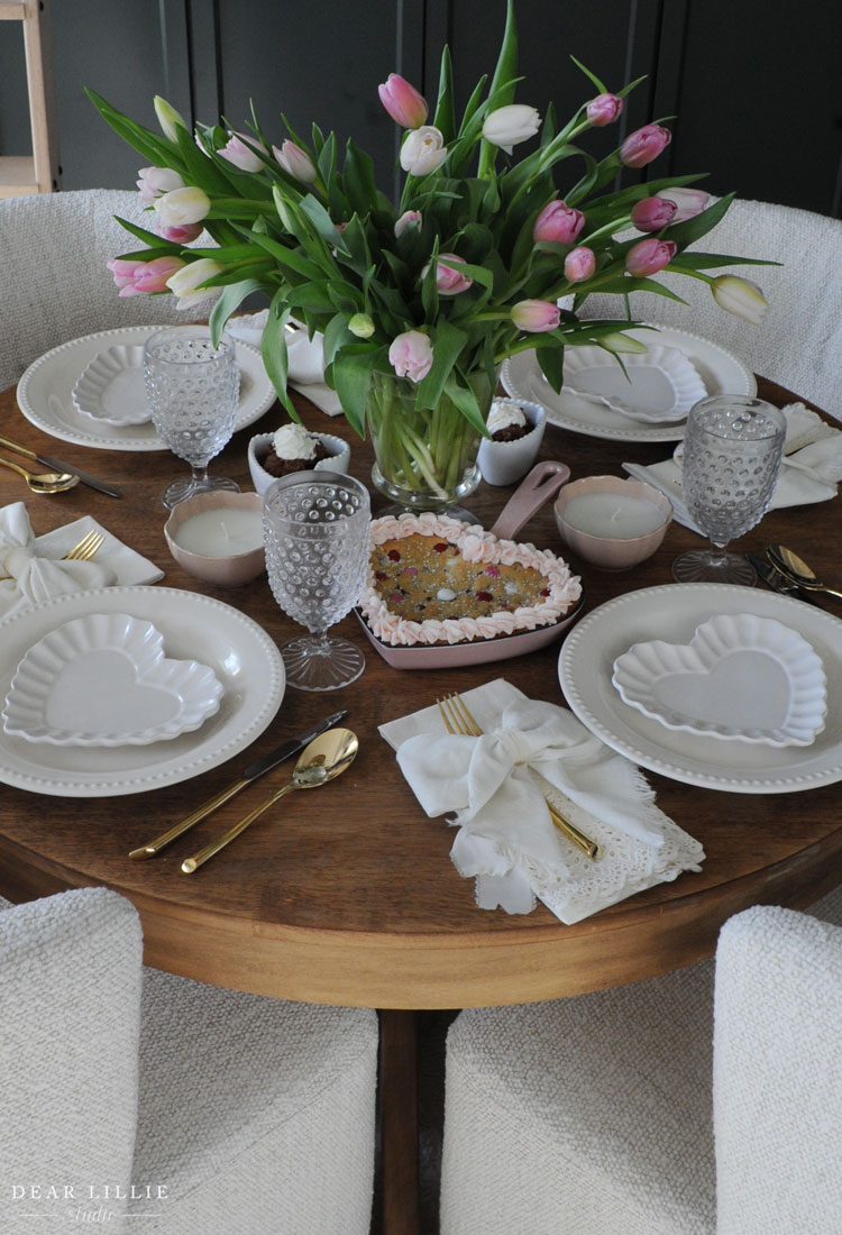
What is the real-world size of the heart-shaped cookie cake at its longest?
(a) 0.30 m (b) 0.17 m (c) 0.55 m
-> b
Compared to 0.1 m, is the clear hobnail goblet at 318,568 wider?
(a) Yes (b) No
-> b
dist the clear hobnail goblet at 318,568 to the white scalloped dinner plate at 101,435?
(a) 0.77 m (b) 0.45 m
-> b
